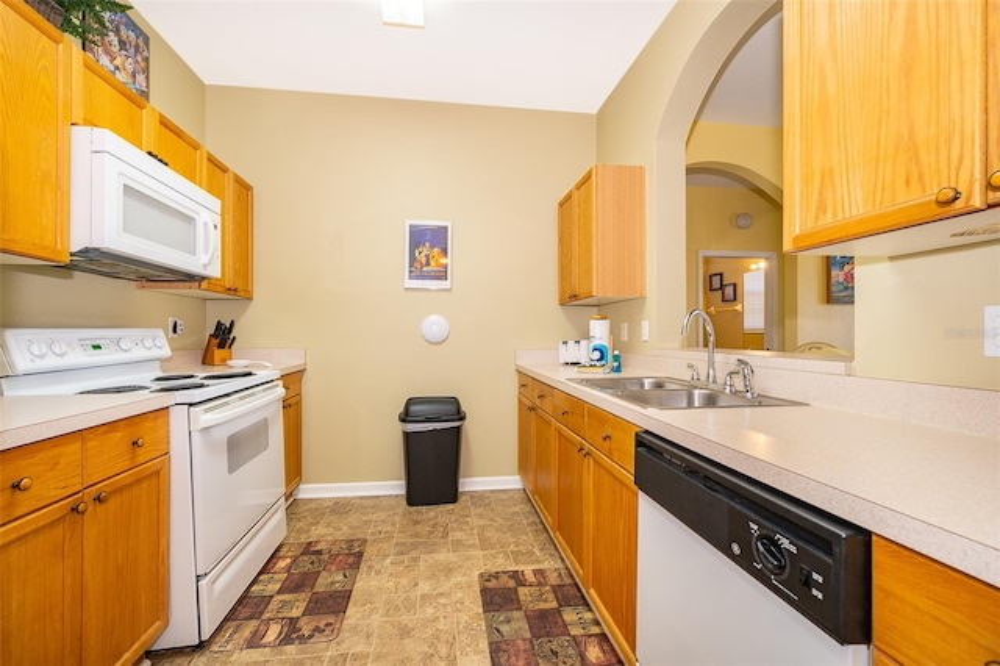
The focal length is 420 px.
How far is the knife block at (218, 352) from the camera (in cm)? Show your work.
Endpoints: (201, 355), (232, 355)
Real span ≈ 19.6 cm
Span in the image = 232 - 201 = 31 px
Depth = focal length * real span / span in the image = 420 * 19.6 / 31 = 265.5 cm
